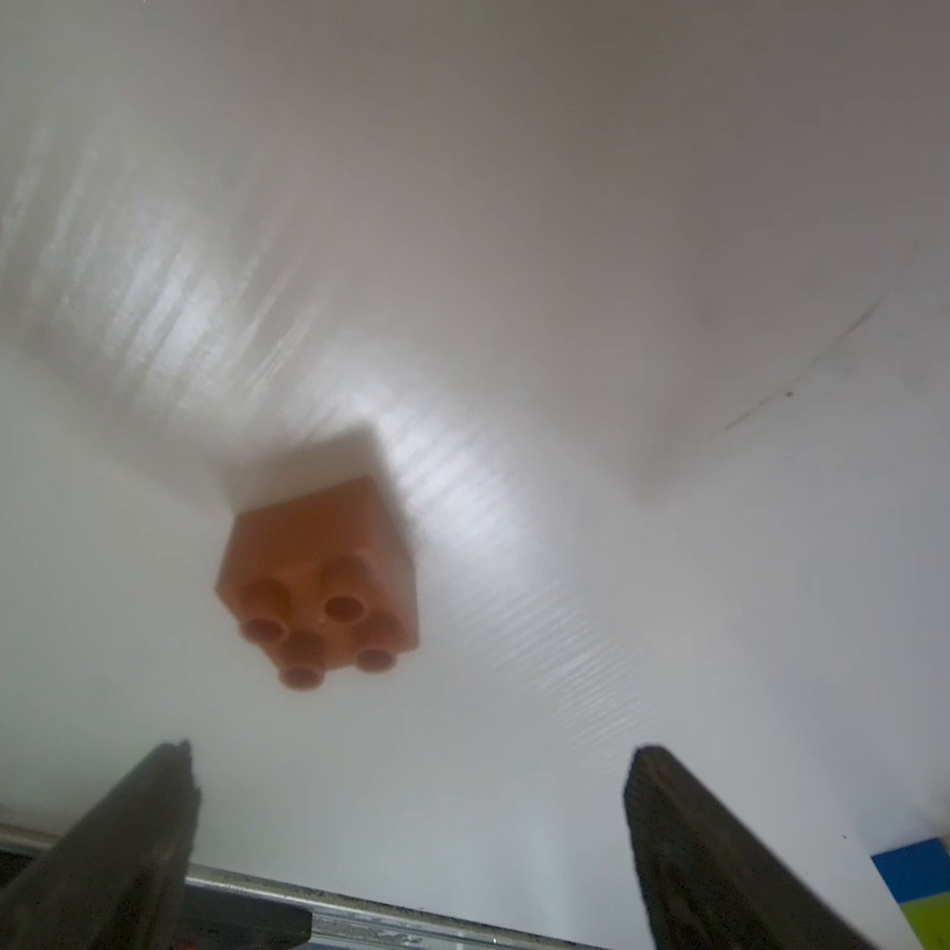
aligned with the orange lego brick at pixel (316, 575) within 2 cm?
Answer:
No
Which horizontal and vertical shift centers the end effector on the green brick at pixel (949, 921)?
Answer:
Right: 25.5 cm; down: 20.2 cm
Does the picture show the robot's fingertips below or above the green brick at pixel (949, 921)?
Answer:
Above
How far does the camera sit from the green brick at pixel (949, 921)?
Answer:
Approximately 25.0 cm
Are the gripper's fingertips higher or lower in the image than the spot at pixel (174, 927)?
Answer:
Higher
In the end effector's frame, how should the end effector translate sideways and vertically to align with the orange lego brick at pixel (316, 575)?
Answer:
Left: 1.8 cm; up: 2.8 cm
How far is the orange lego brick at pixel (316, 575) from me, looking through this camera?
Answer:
Approximately 9.9 cm
